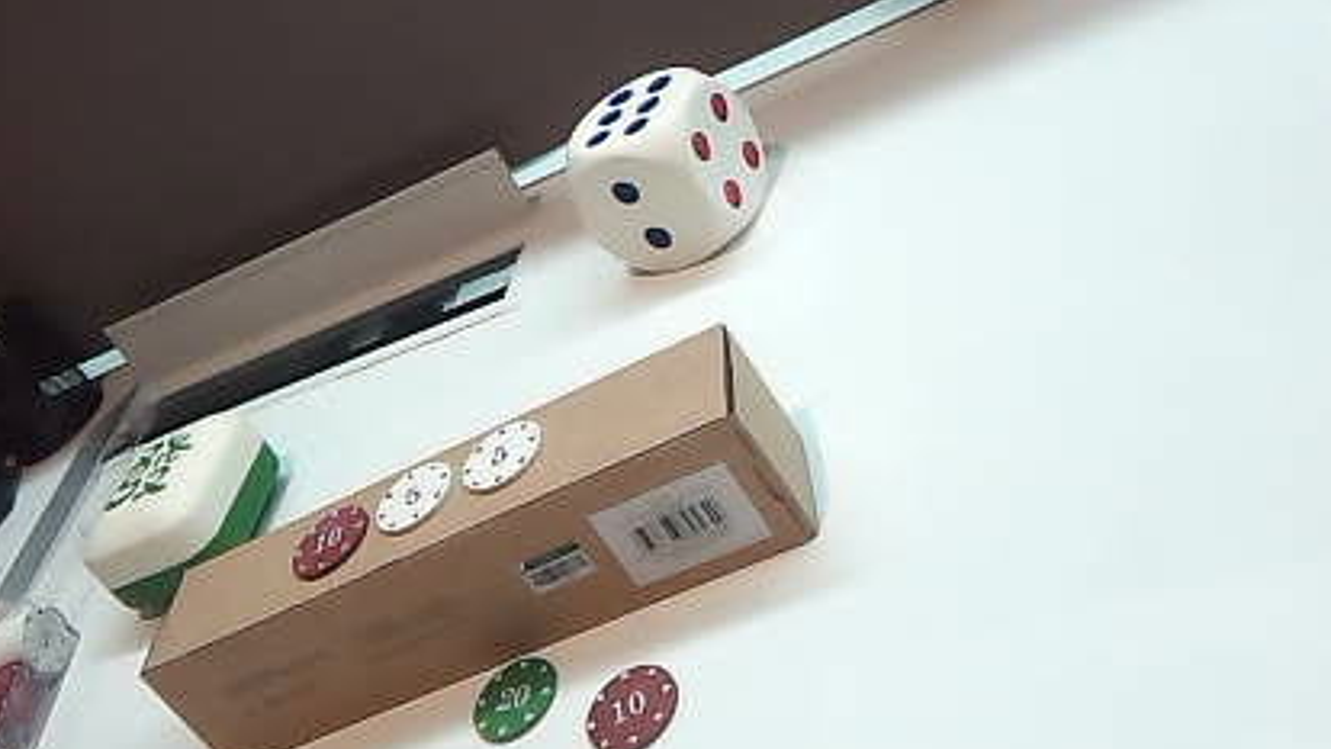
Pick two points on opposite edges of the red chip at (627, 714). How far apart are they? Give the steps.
Actual span ~ 3.6 cm
Edge pixels: (596, 747), (666, 676)
Apparent span = sqrt((666 - 596)**2 + (747 - 676)**2) = 100 px
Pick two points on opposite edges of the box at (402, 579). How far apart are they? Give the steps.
Actual span ~ 29.8 cm
Edge pixels: (150, 682), (790, 422)
Apparent span = sqrt((790 - 150)**2 + (682 - 422)**2) = 691 px
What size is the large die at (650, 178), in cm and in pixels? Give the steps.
Actual span ~ 10.6 cm
Edge pixels: (579, 214), (754, 126)
Apparent span = sqrt((754 - 579)**2 + (214 - 126)**2) = 196 px
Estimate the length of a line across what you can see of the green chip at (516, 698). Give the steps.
Actual span ~ 3.9 cm
Edge pixels: (480, 734), (551, 664)
Apparent span = sqrt((551 - 480)**2 + (734 - 664)**2) = 100 px
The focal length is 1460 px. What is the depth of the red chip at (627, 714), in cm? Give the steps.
Distance from the camera = focal length * actual span / apparent span = 1460 * 3.6 / 100 = 52.6 cm
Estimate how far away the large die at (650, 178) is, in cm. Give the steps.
Distance from the camera = focal length * actual span / apparent span = 1460 * 10.6 / 196 = 79.0 cm
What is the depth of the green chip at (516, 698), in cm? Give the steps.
Distance from the camera = focal length * actual span / apparent span = 1460 * 3.9 / 100 = 56.9 cm
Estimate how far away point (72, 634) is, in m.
0.840
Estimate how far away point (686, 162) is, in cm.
74.5
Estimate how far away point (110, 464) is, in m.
1.029
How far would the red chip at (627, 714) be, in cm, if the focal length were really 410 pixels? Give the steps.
Distance from the camera = focal length * actual span / apparent span = 410 * 3.6 / 100 = 14.8 cm
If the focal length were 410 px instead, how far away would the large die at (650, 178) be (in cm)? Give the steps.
Distance from the camera = focal length * actual span / apparent span = 410 * 10.6 / 196 = 22.2 cm
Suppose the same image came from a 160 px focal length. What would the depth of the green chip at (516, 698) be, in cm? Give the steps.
Distance from the camera = focal length * actual span / apparent span = 160 * 3.9 / 100 = 6.2 cm
